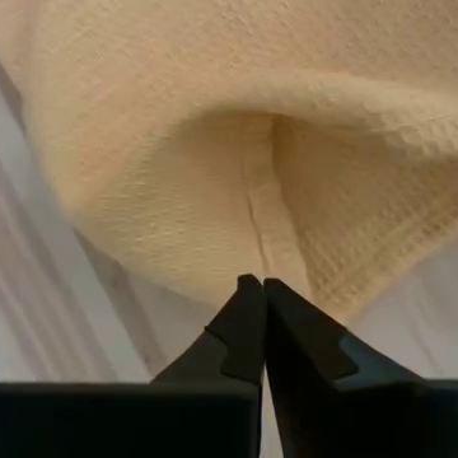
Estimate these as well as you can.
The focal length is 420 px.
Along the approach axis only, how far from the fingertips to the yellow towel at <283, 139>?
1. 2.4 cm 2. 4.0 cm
2. 4.0 cm
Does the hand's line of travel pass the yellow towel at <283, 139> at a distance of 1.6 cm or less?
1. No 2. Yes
1. No
